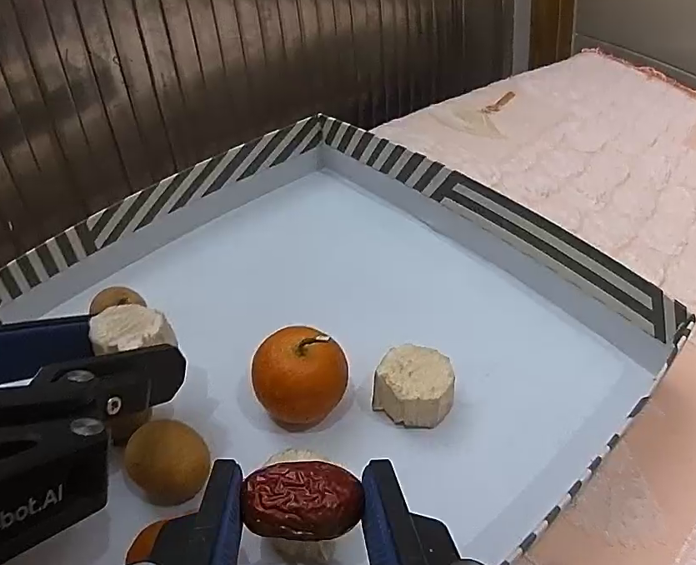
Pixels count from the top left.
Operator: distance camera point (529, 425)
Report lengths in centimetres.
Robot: 17.0 centimetres
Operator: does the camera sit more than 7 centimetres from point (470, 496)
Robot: Yes
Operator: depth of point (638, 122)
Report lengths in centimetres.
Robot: 38.0 centimetres
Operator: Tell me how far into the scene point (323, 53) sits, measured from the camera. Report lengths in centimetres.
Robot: 47.2 centimetres
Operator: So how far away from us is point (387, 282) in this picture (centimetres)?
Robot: 22.9 centimetres
